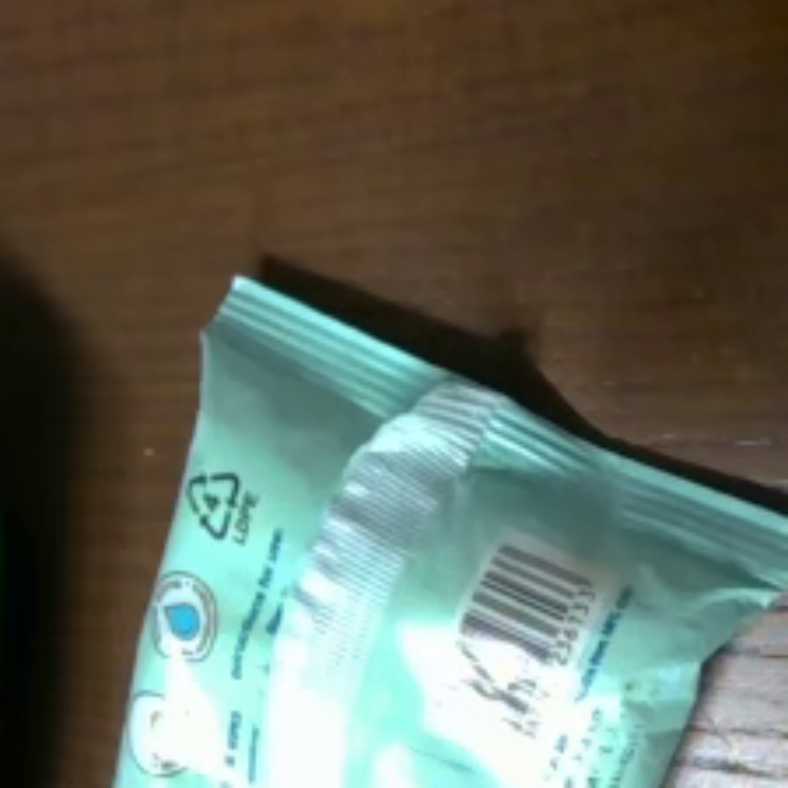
Prompt: Stitching this image onto the right end of a panorama, would the barcode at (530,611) sit nearer the stitch line than the far edge?
Response: No.

Prompt: Does dragging the barcode leftward take it away from the middle of the image?
Response: No.

